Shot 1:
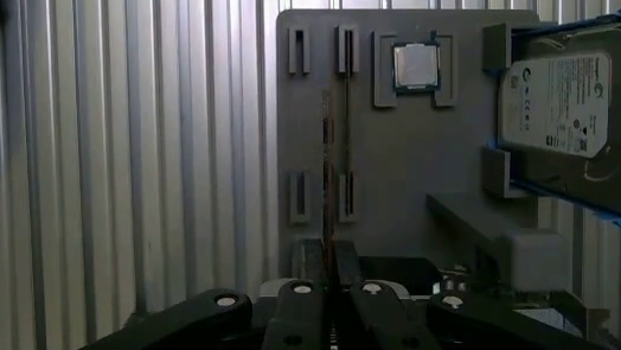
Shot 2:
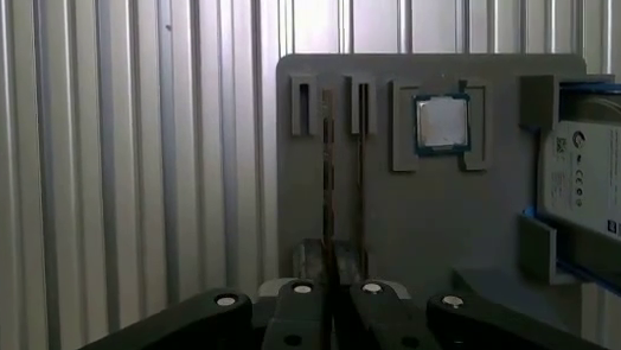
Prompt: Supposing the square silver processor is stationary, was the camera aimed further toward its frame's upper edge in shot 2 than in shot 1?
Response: yes

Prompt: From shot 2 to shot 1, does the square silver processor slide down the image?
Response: no

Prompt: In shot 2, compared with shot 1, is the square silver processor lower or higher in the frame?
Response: lower

